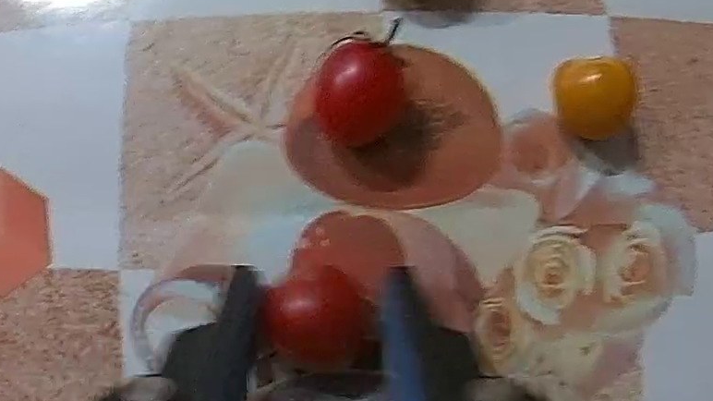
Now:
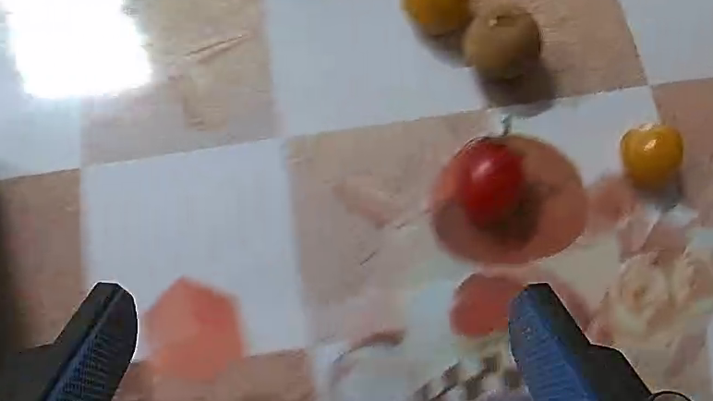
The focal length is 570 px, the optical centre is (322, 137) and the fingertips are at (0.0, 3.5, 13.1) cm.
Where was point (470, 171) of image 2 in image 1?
[333, 76]
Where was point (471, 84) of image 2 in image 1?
out of view
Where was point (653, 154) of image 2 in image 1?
[595, 91]
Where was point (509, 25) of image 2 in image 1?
out of view
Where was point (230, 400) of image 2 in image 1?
[26, 319]
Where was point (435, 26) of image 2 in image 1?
out of view
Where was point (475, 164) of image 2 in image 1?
[340, 68]
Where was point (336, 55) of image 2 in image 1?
out of view
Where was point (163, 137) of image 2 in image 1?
[13, 13]
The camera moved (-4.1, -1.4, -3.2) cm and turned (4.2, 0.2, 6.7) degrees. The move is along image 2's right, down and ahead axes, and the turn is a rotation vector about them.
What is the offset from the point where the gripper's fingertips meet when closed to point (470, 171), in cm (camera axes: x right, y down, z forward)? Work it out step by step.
Match in image 1: (333, 76)
Lens distortion: small
Without the rotation = (333, 76) rotated by (-4.2, -0.2, -6.7) degrees = (326, 117)
Shift in x = 326 - 470 = -144 px
Pixels from centre = 326 - 322 = 4 px
Depth = (focal length * move right - pixels from centre * move ahead) / shift = (570 * (-4.1) - 4 * (-3.2)) / (-144) = (-2337 - (-12.8)) / (-144) = -2324.2 / (-144) = 16.1 cm
Right of the camera = (x - centre x) * depth / focal length = (470 - 322) * 16.1 / 570 = 4.2 cm
Down from the camera = (y - centre y) * depth / focal length = (171 - 137) * 16.1 / 570 = 1.0 cm
From the fingertips = (right, down, depth) - fingertips = (4.2, 1.0, 16.1) - (0.0, 3.5, 13.1) = (4.2, -2.5, 3.0) cm
Would the fingertips close on that exact spot? no
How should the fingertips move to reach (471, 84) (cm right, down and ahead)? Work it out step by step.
Match in image 1: out of view, so can't triangulate
Depth ≈ 18.0 cm
Right of the camera = (x - centre x) * depth / focal length = (471 - 322) * 18.0 / 570 = 4.7 cm
Down from the camera = (y - centre y) * depth / focal length = (84 - 137) * 18.0 / 570 = -1.7 cm
From the fingertips = (right, down, depth) - fingertips = (4.7, -1.7, 18.0) - (0.0, 3.5, 13.1) = (4.7, -5.2, 4.9) cm
Would the fingertips close on that exact spot? no
